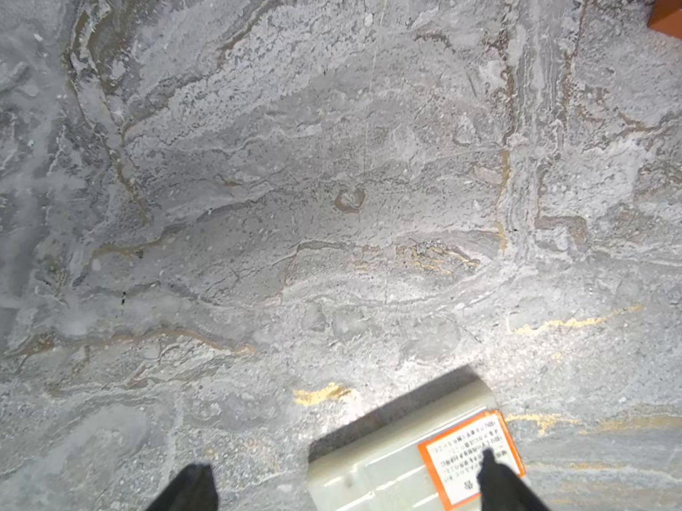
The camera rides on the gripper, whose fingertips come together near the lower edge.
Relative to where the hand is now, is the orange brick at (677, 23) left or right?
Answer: right
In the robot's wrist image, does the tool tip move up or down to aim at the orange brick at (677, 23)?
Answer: up
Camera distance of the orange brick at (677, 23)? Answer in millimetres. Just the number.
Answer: 189
